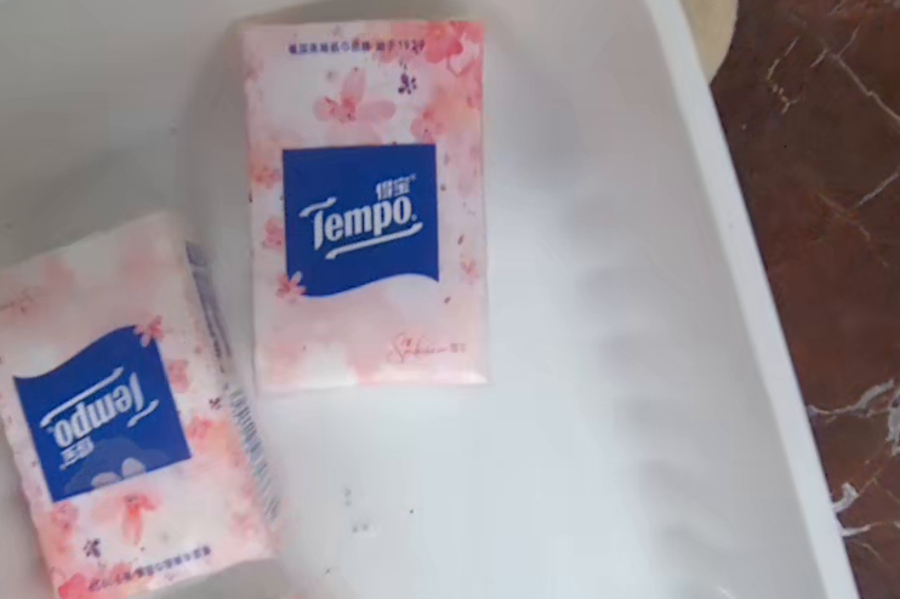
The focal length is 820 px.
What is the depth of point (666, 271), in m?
0.163
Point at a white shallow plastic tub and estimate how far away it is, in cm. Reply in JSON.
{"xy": [563, 546], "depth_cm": 20.8}
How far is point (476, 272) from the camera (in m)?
0.176
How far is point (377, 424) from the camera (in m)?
0.205
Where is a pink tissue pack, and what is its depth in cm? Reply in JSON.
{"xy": [360, 96], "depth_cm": 17.3}
